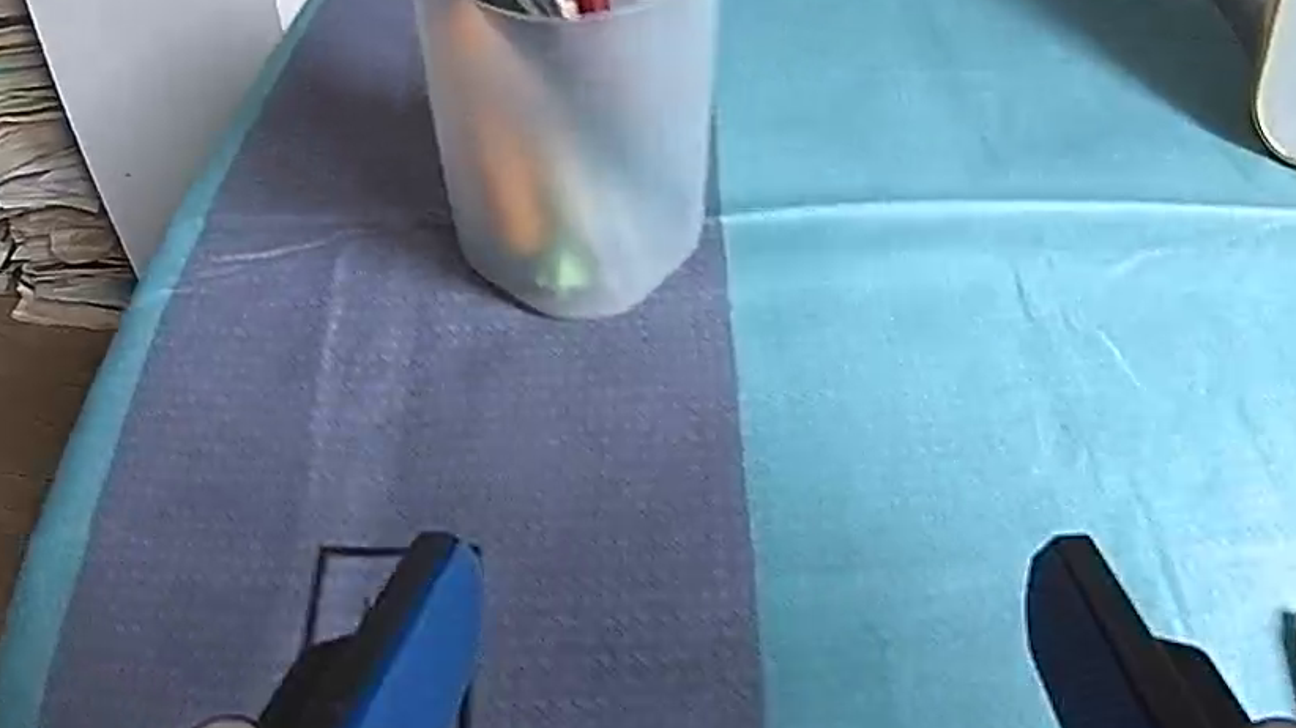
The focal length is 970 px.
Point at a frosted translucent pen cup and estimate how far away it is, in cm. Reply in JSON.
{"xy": [573, 130], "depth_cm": 22.0}
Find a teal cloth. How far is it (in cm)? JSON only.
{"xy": [1028, 293], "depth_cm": 28.5}
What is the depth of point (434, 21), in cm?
21.0
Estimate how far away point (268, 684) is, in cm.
17.9
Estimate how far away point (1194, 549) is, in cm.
22.6
